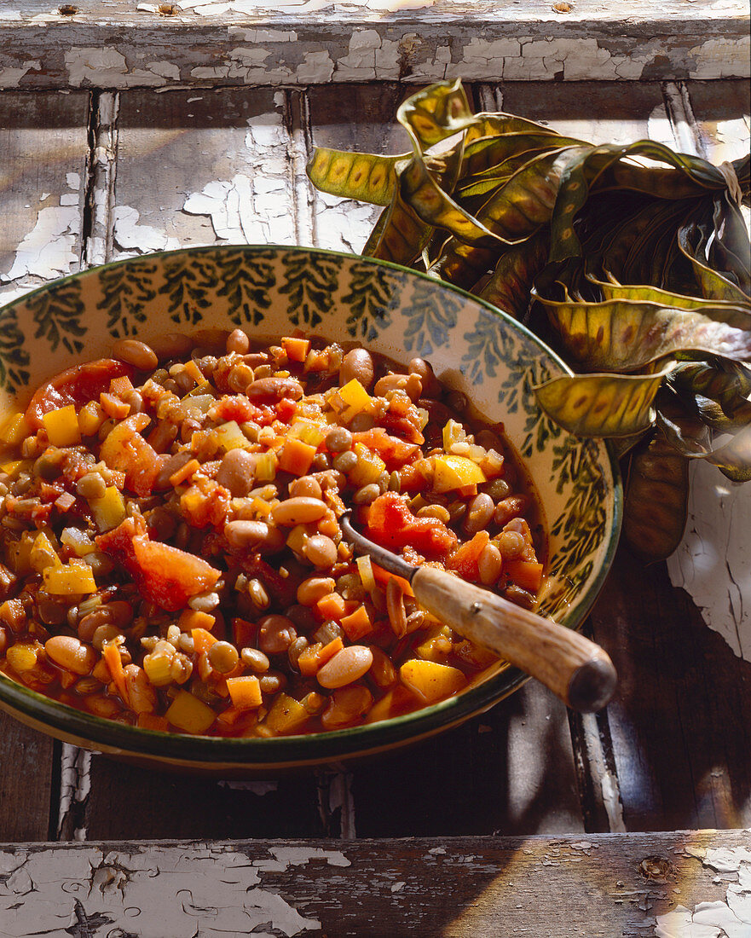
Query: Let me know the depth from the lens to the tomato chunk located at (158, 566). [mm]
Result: 544 mm or so.
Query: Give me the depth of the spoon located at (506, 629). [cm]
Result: About 45.3 cm from the camera.
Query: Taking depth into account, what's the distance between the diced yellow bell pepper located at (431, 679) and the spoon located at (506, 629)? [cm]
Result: Somewhere around 8.3 cm.
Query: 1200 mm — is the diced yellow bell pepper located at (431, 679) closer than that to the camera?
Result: Yes
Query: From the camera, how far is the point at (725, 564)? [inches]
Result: Estimated at 25.0 in.
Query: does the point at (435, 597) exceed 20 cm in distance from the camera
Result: Yes
